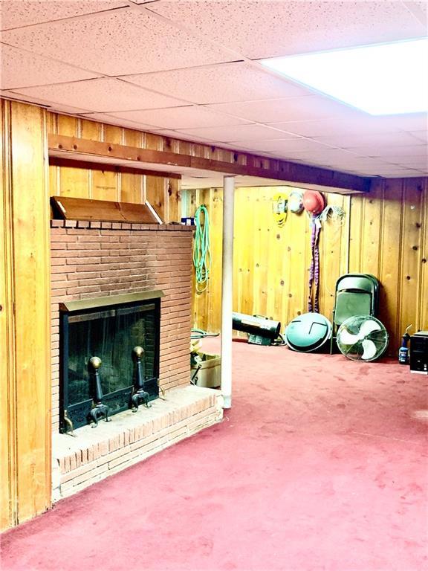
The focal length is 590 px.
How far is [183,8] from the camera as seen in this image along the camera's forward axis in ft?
5.44

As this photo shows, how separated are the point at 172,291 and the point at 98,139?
1.65 m

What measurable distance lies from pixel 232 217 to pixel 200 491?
7.89 feet

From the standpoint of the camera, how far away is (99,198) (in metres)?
4.21

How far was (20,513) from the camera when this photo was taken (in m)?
3.14

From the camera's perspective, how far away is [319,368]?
6840 millimetres

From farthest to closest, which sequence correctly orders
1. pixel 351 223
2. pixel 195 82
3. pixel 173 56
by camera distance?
pixel 351 223 > pixel 195 82 > pixel 173 56

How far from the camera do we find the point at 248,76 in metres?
2.45

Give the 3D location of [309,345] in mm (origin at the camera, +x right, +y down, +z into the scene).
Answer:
(1234, 773, 7680)

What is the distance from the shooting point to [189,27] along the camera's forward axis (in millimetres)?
1833

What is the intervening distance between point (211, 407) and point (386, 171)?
3416 millimetres

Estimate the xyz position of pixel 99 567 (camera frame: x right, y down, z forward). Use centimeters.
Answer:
(-53, 131, 276)

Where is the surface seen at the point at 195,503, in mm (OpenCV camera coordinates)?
(-105, 1262, 3439)

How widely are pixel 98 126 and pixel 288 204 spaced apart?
16.6ft

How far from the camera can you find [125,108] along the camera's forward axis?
3.14 metres

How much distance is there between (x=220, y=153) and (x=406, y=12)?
3.13m

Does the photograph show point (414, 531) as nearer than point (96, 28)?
No

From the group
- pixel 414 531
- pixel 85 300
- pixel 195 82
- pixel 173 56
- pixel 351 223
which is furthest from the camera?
pixel 351 223

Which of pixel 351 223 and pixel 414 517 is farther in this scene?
pixel 351 223

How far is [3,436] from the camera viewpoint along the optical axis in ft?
9.95

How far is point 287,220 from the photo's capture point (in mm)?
8375

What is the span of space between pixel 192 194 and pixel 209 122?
564 centimetres

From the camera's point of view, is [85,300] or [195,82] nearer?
[195,82]
